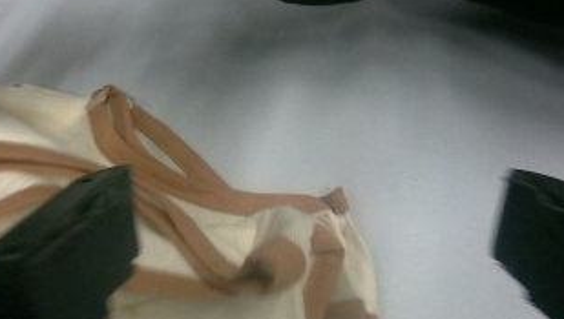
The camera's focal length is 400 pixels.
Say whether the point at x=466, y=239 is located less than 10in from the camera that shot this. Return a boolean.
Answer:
True
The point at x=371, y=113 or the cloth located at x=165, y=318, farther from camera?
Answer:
The point at x=371, y=113.
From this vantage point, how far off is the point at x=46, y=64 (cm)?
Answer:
Roughly 23.4cm.
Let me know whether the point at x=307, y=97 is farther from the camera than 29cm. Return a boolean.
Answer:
False
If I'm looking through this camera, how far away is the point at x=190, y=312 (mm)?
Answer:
Roughly 152mm.
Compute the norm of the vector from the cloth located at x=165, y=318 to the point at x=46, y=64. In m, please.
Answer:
Roughly 0.173m.
